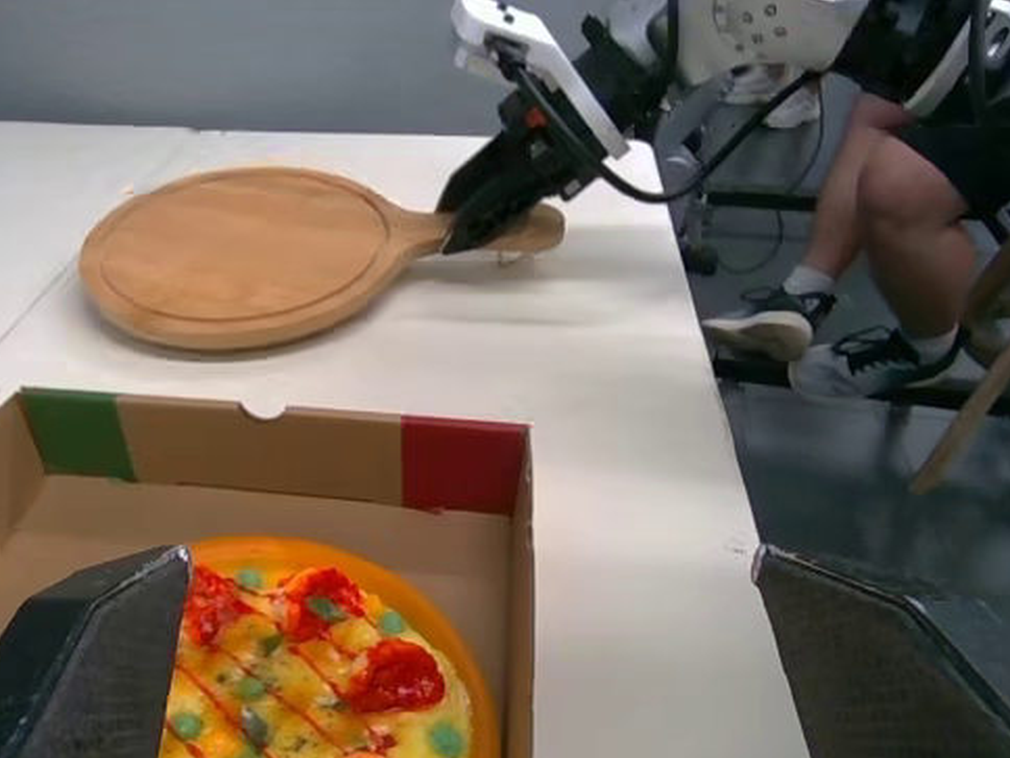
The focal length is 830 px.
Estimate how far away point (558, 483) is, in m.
0.367
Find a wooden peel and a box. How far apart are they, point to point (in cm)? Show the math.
Wooden peel: pixel (245, 255), depth: about 49.2 cm
Box: pixel (74, 483), depth: about 35.9 cm
Offset across the image: about 14.7 cm
Depth offset = 49.2 - 35.9 = 13.3 cm
Distance = sqrt(offset across the image^2 + depth offset^2) = sqrt(14.7^2 + 13.3^2) = 19.8 cm
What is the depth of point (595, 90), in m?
0.415
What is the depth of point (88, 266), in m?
0.472
